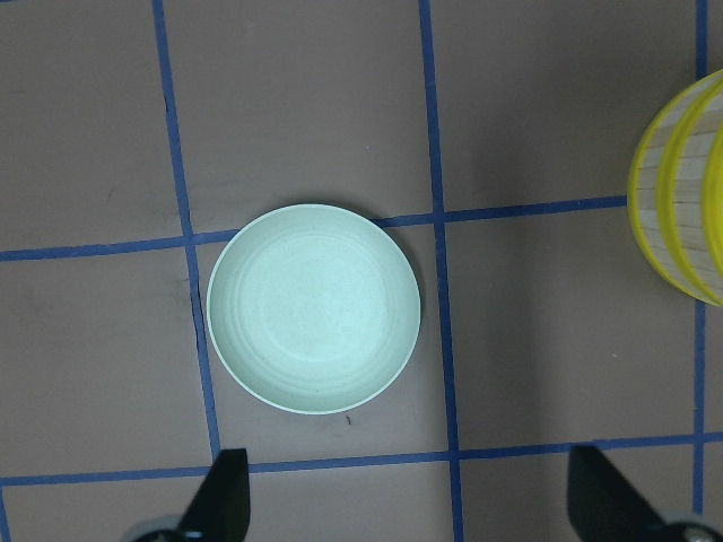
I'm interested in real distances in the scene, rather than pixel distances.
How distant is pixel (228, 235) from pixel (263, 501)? 11 inches
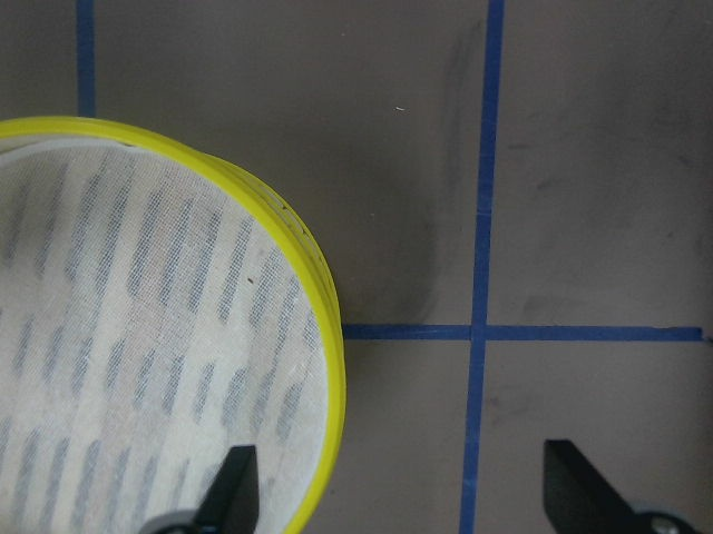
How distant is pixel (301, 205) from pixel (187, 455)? 6 inches
